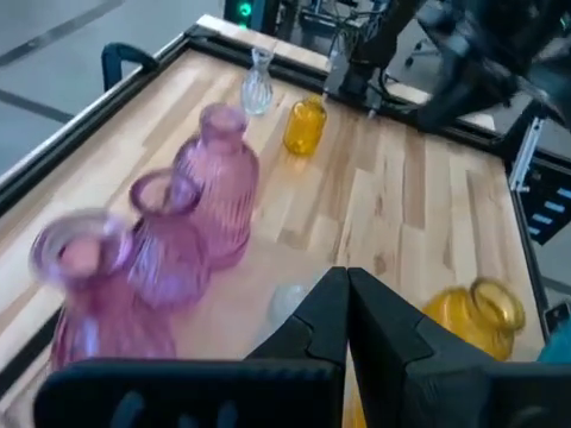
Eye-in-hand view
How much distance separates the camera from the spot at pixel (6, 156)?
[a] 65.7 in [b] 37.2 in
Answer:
[a] 65.7 in
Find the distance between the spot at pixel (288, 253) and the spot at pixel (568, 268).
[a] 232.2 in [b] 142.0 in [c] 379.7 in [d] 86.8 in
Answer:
[d] 86.8 in
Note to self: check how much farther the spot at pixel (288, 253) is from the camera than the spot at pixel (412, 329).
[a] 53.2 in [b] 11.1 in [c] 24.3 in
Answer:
[b] 11.1 in
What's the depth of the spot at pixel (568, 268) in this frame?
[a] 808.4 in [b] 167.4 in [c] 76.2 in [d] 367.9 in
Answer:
[c] 76.2 in
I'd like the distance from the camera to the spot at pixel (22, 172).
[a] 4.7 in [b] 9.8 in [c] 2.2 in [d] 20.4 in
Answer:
[d] 20.4 in
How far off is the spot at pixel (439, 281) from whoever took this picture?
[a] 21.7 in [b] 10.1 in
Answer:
[a] 21.7 in
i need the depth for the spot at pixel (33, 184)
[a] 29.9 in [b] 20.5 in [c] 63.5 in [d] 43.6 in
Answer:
[b] 20.5 in
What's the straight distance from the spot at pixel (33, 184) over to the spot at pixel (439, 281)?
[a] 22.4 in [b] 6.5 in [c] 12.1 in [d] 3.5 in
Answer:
[a] 22.4 in
